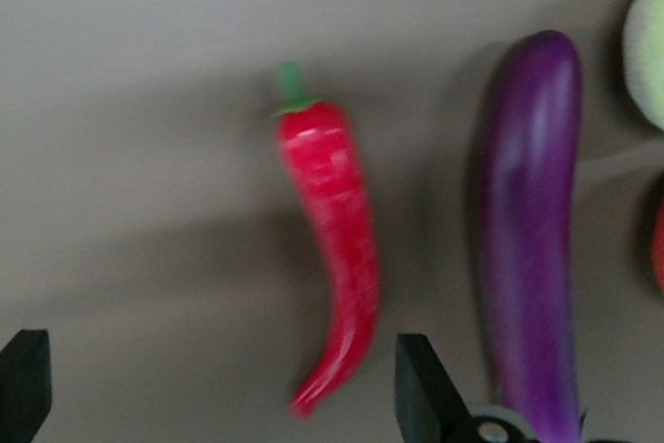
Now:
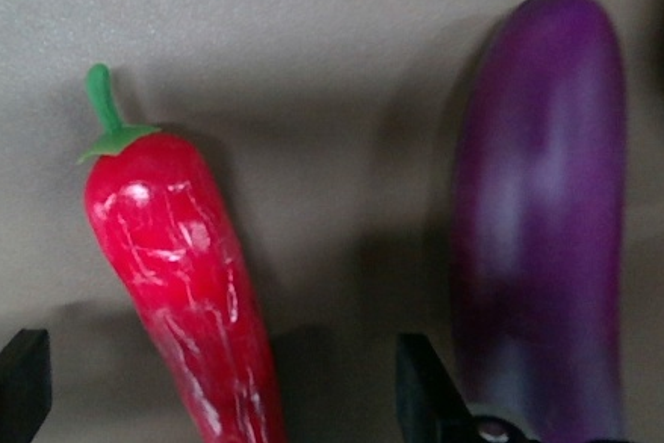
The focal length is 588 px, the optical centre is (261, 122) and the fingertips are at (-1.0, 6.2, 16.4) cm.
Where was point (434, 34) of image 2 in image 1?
[473, 50]
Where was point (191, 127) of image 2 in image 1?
[332, 98]
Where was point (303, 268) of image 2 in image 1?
[391, 182]
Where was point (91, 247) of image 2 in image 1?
[267, 167]
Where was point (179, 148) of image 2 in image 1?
[335, 110]
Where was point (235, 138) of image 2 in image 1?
[355, 103]
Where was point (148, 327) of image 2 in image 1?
[308, 207]
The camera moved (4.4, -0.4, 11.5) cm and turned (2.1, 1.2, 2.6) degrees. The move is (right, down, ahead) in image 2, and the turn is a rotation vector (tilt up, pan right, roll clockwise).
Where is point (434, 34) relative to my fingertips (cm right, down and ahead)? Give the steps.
In image 1: (473, 50)
Lens distortion: small
With the camera's turn undone = (473, 50) rotated by (-2.1, -1.2, -2.6) degrees = (455, 63)
Shift in y = 63 - 34 = 29 px
Pixels from centre = 63 - 122 = -59 px
Depth = (focal length * move down - pixels from centre * move ahead) / shift = (588 * (-0.4) - (-59) * 11.5) / 29 = (-235.2 - (-678.5)) / 29 = 443.3 / 29 = 15.3 cm
Right of the camera = (x - centre x) * depth / focal length = (434 - 261) * 15.3 / 588 = 4.5 cm
Down from the camera = (y - centre y) * depth / focal length = (34 - 122) * 15.3 / 588 = -2.3 cm
Offset = (right, down, depth) - fingertips = (4.5, -2.3, 15.3) - (-1.0, 6.2, 16.4) = (5.5, -8.5, -1.1) cm
Between the fingers? no
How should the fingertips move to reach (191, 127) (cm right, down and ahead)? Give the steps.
In image 1: (332, 98)
Lens distortion: small
With the camera's turn undone = (332, 98) rotated by (-2.1, -1.2, -2.6) degrees = (319, 117)
Shift in x = 319 - 191 = 128 px
Pixels from centre = 319 - 261 = 58 px
Depth = (focal length * move right - pixels from centre * move ahead) / shift = (588 * 4.4 - 58 * 11.5) / 128 = (2587.2 - 667) / 128 = 1920.2 / 128 = 15.0 cm
Right of the camera = (x - centre x) * depth / focal length = (191 - 261) * 15.0 / 588 = -1.8 cm
Down from the camera = (y - centre y) * depth / focal length = (127 - 122) * 15.0 / 588 = 0.1 cm
Offset = (right, down, depth) - fingertips = (-1.8, 0.1, 15.0) - (-1.0, 6.2, 16.4) = (-0.8, -6.1, -1.4) cm
Between the fingers? no
